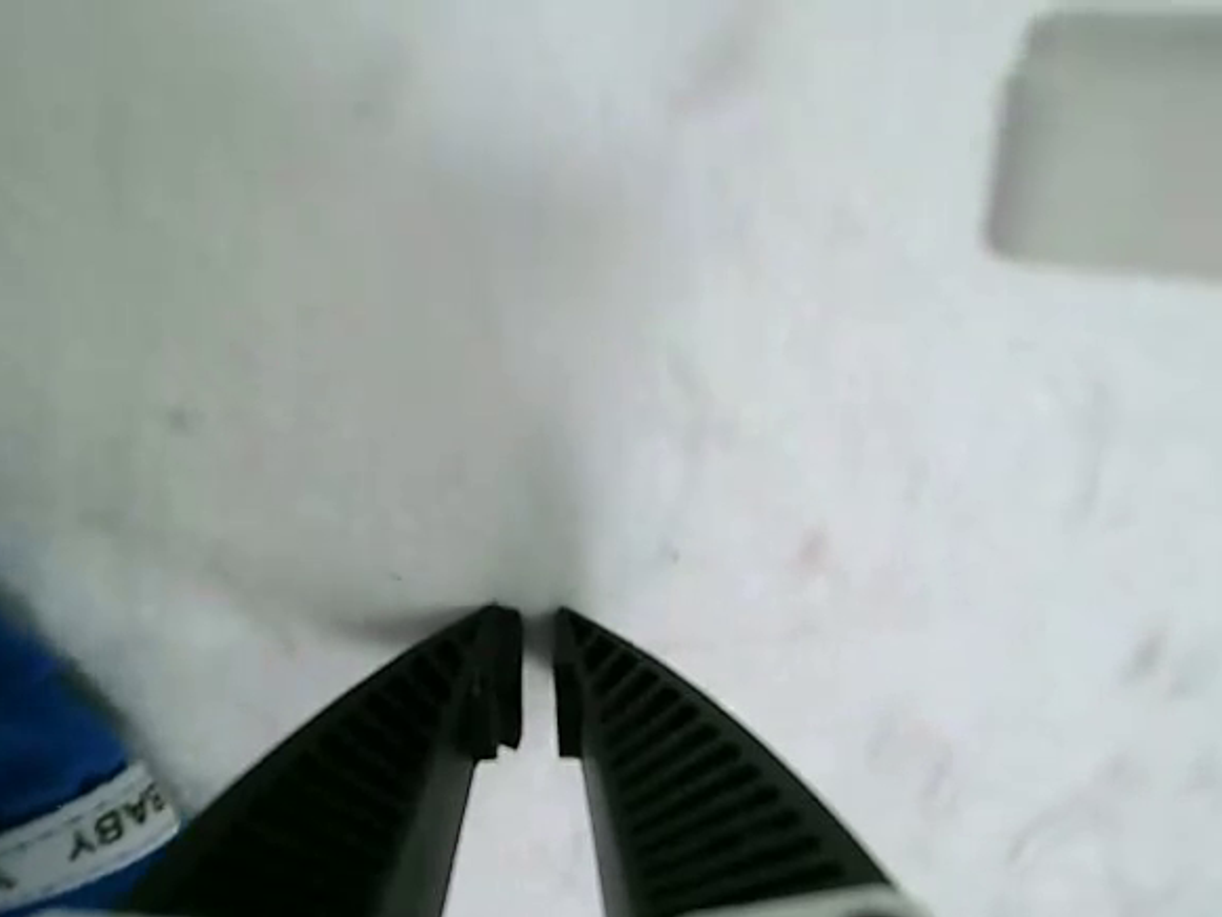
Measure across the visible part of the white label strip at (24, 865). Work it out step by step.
Real span ≈ 1.2 cm
Edges: (8, 833), (41, 899)
Apparent span = √((41 - 8)² + (899 - 833)²) = 74 px
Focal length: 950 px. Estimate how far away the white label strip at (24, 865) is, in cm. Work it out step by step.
Depth = focal length · real span / apparent span = 950 · 1.2 / 74 = 15.4 cm
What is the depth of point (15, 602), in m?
0.160
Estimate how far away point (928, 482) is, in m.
0.151
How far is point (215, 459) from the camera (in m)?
0.147
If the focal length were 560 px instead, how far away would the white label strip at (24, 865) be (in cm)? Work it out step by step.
Depth = focal length · real span / apparent span = 560 · 1.2 / 74 = 9.1 cm
